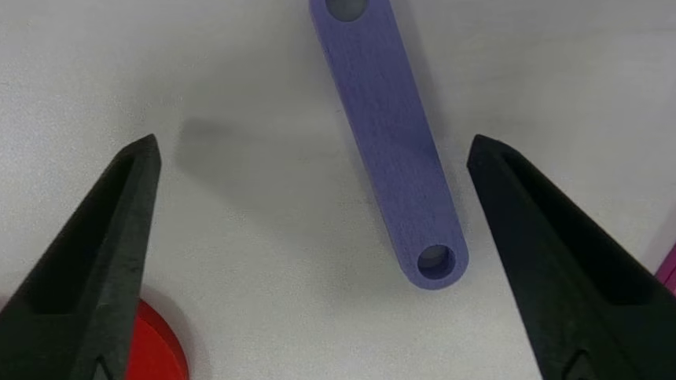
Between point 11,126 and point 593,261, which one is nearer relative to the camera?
point 593,261

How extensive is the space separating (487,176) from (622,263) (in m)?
0.033

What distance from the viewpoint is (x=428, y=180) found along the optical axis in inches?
5.22

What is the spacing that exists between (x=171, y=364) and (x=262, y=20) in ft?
0.318

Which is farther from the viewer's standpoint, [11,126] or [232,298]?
[232,298]

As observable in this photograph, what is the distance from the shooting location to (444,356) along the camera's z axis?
157mm

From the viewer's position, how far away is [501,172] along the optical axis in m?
0.107

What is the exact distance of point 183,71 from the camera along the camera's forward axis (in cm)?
12.3

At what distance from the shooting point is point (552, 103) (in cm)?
13.8

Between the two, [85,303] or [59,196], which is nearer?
[85,303]

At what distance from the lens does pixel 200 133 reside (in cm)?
12.8

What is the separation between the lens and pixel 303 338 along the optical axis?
0.150 meters

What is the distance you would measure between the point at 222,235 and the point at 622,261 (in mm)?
92

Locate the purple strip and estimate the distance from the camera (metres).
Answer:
(385, 130), 0.128 metres

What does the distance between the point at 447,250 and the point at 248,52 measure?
0.075 metres

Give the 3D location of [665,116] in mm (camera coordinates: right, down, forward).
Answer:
(86, -20, 143)

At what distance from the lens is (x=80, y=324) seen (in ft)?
0.230

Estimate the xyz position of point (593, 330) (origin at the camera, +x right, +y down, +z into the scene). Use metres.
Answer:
(0.037, 0.020, 0.079)
